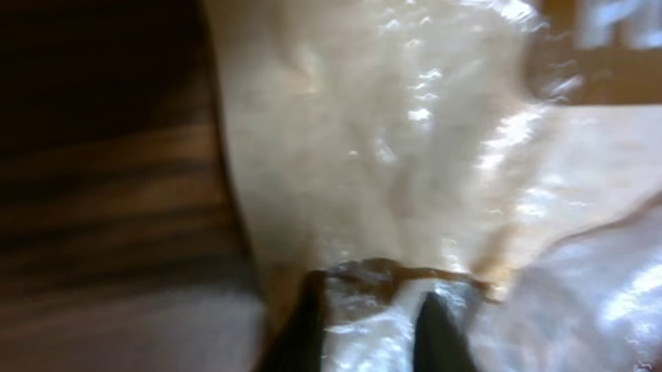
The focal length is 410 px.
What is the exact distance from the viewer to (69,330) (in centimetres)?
8.1

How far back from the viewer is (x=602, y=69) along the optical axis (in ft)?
0.306

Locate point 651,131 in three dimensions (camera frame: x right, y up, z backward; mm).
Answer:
(87, 15, -109)

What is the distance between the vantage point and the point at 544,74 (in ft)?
0.291

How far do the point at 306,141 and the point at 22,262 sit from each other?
2.07 inches

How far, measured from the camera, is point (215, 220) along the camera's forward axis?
0.079 m

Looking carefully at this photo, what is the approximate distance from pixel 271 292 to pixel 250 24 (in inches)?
2.26

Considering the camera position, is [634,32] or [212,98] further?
[634,32]

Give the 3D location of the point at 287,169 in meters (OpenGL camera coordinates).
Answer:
(-0.008, 0.003, -0.077)

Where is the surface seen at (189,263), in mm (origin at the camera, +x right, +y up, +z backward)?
(-28, -15, -82)

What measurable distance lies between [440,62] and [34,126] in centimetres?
6.8

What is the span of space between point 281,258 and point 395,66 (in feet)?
0.149

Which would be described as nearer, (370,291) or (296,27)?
(296,27)

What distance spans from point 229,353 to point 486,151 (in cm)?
7.6

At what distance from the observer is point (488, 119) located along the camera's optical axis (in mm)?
88

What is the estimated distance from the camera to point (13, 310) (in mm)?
75

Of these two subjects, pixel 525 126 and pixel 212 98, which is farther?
pixel 525 126

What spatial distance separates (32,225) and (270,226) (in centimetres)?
4.0

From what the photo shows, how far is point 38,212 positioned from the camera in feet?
0.221

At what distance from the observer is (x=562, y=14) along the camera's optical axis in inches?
3.24

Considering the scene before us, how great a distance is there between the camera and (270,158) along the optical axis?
2.97 inches
